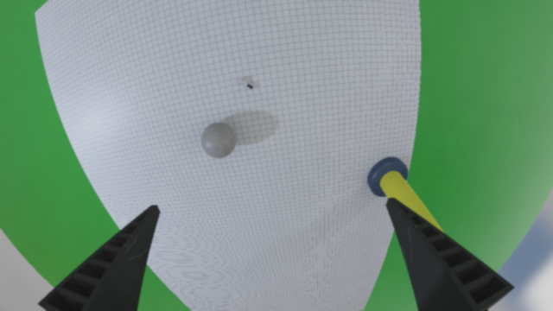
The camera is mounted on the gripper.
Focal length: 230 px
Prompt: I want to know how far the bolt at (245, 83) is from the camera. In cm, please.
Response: 32.9

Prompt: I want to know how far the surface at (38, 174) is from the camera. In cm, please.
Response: 109.7

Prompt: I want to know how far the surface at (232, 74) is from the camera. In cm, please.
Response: 32.8

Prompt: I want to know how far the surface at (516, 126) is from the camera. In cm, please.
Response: 112.0

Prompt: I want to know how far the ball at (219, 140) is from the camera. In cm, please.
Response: 32.2

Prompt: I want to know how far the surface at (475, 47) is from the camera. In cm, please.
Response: 85.4

